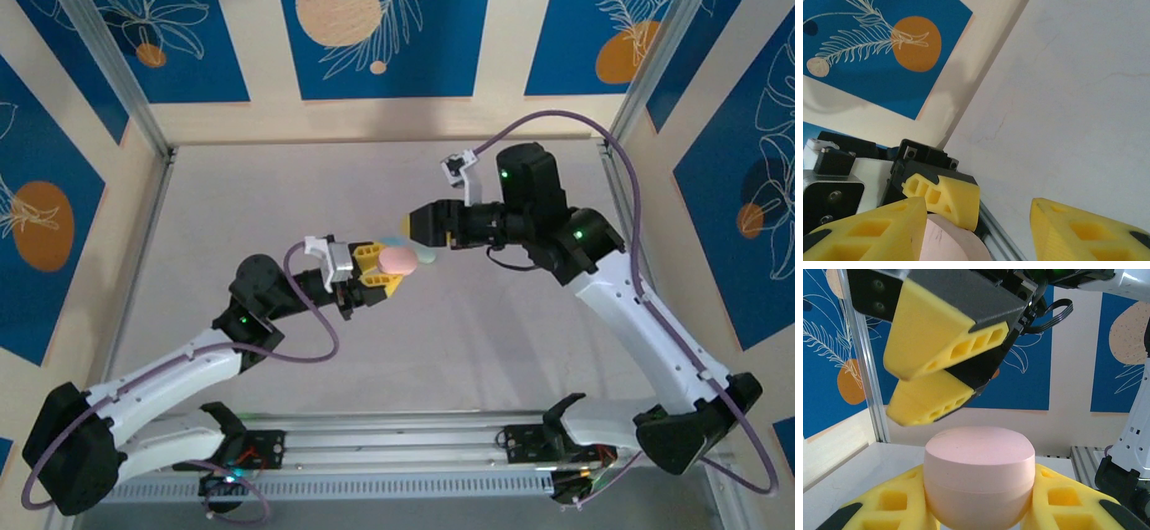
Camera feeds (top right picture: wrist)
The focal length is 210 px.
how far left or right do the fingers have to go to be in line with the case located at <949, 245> For the case located at <949, 245>: 0.015 meters left.
